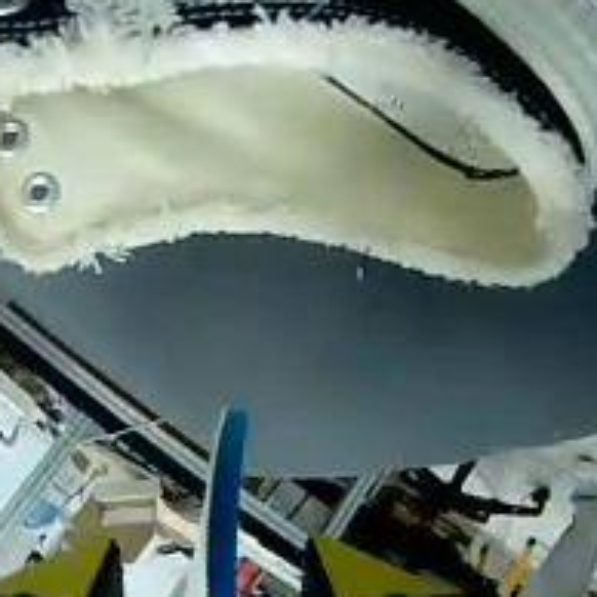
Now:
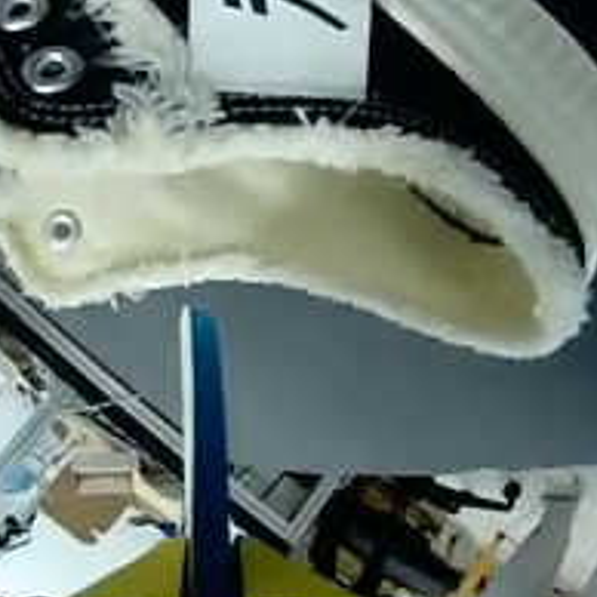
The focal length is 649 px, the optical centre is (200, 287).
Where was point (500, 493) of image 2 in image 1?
[528, 499]
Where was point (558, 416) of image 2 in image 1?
[578, 369]
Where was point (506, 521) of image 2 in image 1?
[536, 526]
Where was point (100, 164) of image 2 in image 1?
[56, 75]
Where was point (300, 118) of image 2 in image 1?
[260, 16]
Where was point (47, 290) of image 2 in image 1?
[28, 254]
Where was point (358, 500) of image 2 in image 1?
[386, 514]
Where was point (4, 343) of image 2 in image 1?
[19, 376]
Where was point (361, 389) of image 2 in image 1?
[373, 373]
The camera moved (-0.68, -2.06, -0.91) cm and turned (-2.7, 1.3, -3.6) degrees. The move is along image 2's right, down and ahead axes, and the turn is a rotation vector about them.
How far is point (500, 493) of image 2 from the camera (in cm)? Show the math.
In image 1: (528, 499)
Lens distortion: too large to triangulate
Depth ≈ 207.2 cm
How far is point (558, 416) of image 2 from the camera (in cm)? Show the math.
In image 1: (578, 369)
Lens distortion: too large to triangulate
Depth ≈ 23.5 cm
